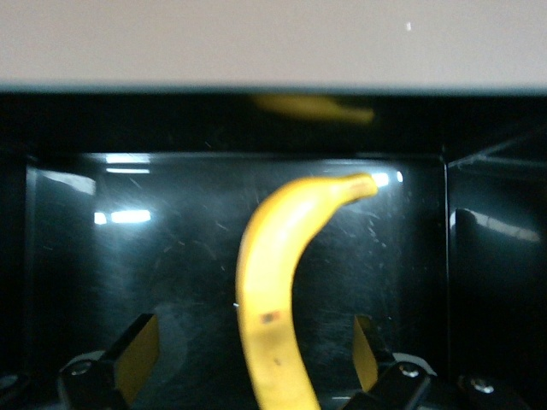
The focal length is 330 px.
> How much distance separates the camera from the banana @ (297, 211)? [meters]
0.205
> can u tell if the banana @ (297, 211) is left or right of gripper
right
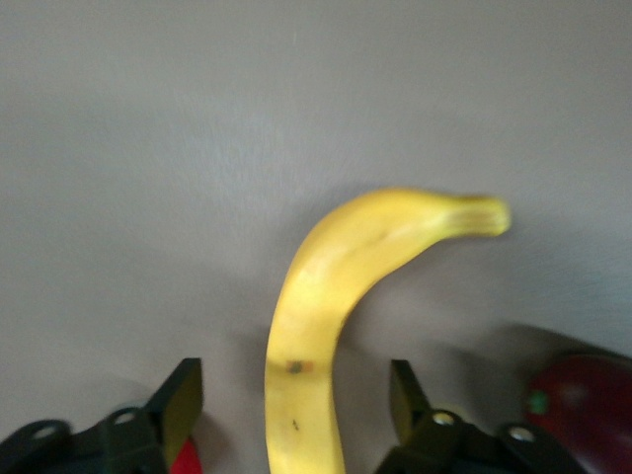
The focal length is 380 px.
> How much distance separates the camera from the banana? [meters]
0.162
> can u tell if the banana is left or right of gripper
right
